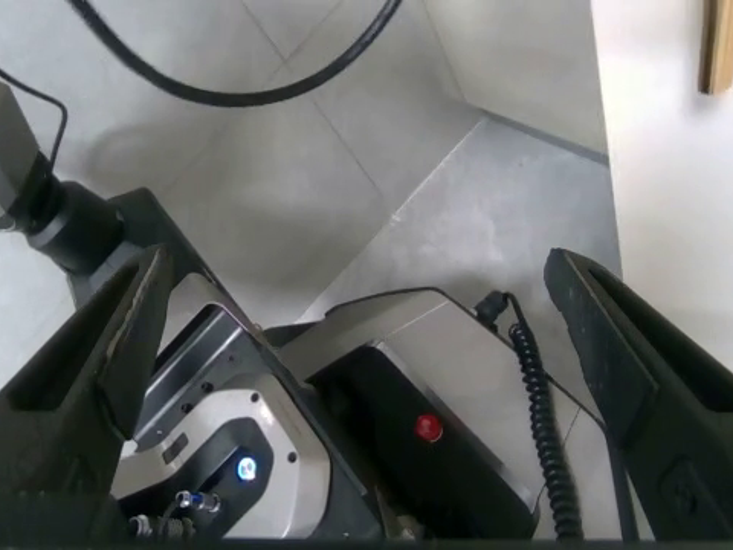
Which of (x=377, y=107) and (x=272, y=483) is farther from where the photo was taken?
(x=377, y=107)

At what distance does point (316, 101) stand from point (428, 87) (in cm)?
21.8

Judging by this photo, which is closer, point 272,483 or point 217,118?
point 272,483

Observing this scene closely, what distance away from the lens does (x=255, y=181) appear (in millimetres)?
817

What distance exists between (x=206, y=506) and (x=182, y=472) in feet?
0.116

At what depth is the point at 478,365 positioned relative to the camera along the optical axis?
556 millimetres

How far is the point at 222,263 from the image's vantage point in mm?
870

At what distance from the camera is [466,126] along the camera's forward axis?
3.272 feet

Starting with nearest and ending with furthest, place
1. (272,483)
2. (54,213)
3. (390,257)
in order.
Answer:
(272,483)
(54,213)
(390,257)

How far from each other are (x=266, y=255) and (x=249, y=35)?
0.378 metres

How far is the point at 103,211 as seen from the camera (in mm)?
510

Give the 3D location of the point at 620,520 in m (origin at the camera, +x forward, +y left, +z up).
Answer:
(0.463, -0.225, -0.218)

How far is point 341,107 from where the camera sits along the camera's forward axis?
828mm

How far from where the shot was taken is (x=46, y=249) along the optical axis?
0.478 meters

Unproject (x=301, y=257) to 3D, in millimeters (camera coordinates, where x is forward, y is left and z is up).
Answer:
(962, 127, 35)

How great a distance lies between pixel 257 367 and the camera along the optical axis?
0.414m

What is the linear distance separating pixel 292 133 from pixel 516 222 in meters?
0.404

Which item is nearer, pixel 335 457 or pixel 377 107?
pixel 335 457

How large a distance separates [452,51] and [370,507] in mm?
770

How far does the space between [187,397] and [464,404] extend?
0.290 meters

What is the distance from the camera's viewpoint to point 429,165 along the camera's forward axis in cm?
100.3

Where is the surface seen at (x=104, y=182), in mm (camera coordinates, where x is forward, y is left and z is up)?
(682, 372, 132)

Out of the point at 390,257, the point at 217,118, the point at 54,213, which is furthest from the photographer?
the point at 390,257
